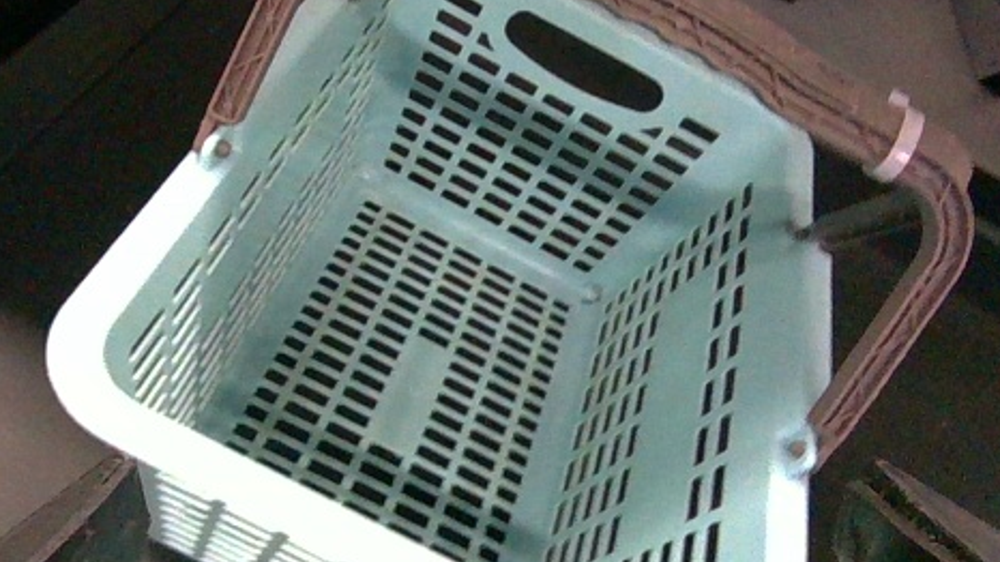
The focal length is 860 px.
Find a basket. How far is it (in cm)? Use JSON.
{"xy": [110, 361], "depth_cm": 29.1}
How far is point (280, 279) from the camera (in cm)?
53.0
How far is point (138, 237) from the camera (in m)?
0.310
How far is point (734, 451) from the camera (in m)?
0.380
